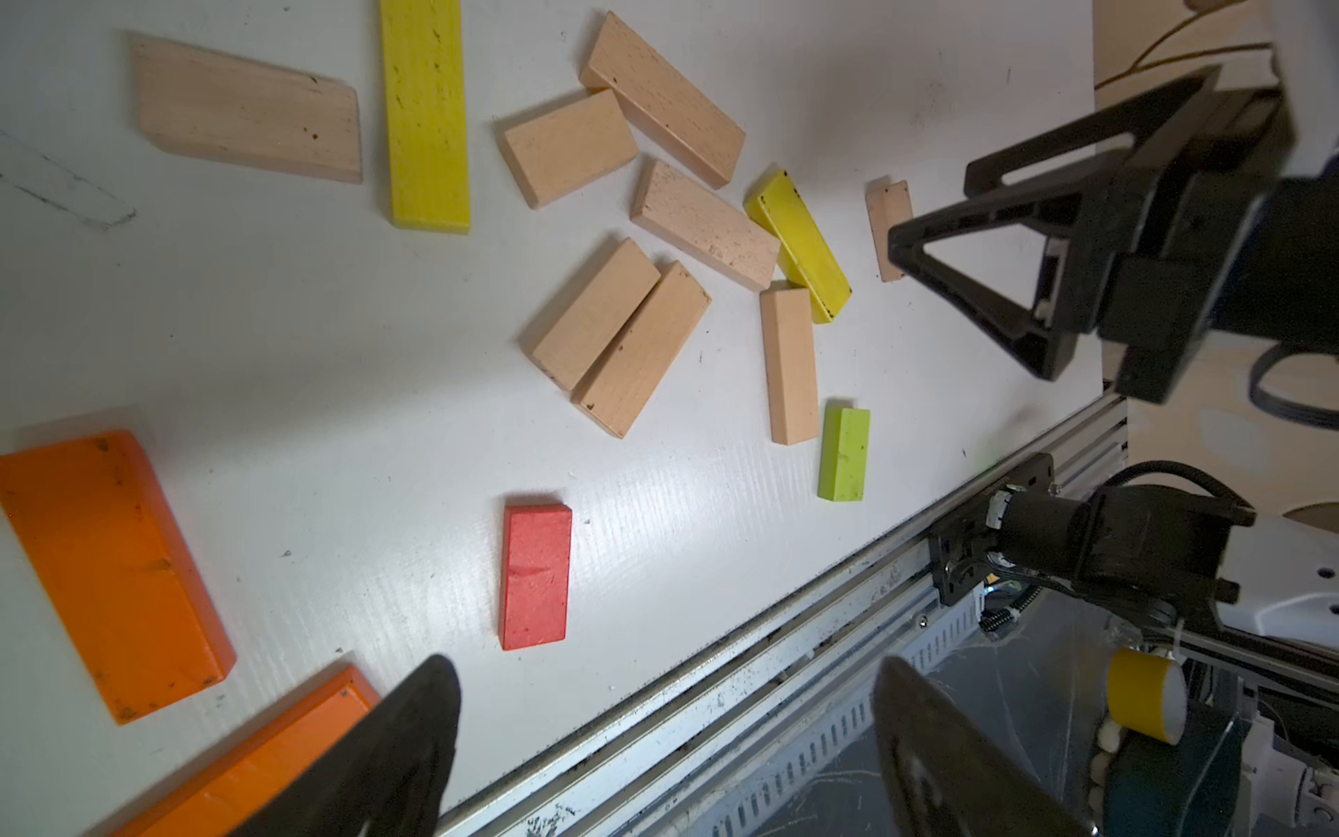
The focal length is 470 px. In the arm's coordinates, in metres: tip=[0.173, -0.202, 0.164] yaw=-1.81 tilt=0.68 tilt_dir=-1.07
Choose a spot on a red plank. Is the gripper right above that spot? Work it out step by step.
Red plank: pixel (537, 527)
Going straight down, the gripper lands at: (512, 528)
Offset right in the image ≈ 0.011 m
Offset up in the image ≈ 0.000 m
Image right, in the arm's axes = (cos(yaw), sin(yaw)) = (cos(-1.81), sin(-1.81)) = (-0.237, -0.972)
Image up, in the arm's axes = (-sin(yaw), cos(yaw)) = (0.972, -0.237)
Move = offset right · image right + offset up · image up = 0.011 · (-0.237, -0.972) + 0.000 · (0.972, -0.237) = (-0.003, -0.011) m
New position = tip + move = (0.173, -0.202) + (-0.003, -0.011) = (0.170, -0.213) m
Distance to move = √((-0.003)² + (-0.011)²) = 0.011 m
Lined up (within 0.02 m)? 0.011 < 0.02, so yes
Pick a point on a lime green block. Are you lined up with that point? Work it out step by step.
Lime green block: pixel (848, 423)
Going straight down, the gripper lands at: (512, 528)
Offset right in the image ≈ 0.217 m
Offset up in the image ≈ 0.040 m
Image right, in the arm's axes = (cos(yaw), sin(yaw)) = (cos(-1.81), sin(-1.81)) = (-0.237, -0.972)
Image up, in the arm's axes = (-sin(yaw), cos(yaw)) = (0.972, -0.237)
Move = offset right · image right + offset up · image up = 0.217 · (-0.237, -0.972) + 0.040 · (0.972, -0.237) = (-0.013, -0.220) m
New position = tip + move = (0.173, -0.202) + (-0.013, -0.220) = (0.160, -0.422) m
Distance to move = √((-0.013)² + (-0.220)²) = 0.220 m
Lined up (within 0.02 m)? 0.220 ≥ 0.02, so no
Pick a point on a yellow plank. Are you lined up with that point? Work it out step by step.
Yellow plank: pixel (429, 27)
Going straight down, the gripper lands at: (512, 528)
Offset right in the image ≈ -0.031 m
Offset up in the image ≈ 0.190 m
Image right, in the arm's axes = (cos(yaw), sin(yaw)) = (cos(-1.81), sin(-1.81)) = (-0.237, -0.972)
Image up, in the arm's axes = (-sin(yaw), cos(yaw)) = (0.972, -0.237)
Move = offset right · image right + offset up · image up = -0.031 · (-0.237, -0.972) + 0.190 · (0.972, -0.237) = (0.192, -0.015) m
New position = tip + move = (0.173, -0.202) + (0.192, -0.015) = (0.365, -0.217) m
Distance to move = √(0.192² + (-0.015)²) = 0.193 m
Lined up (within 0.02 m)? 0.193 ≥ 0.02, so no
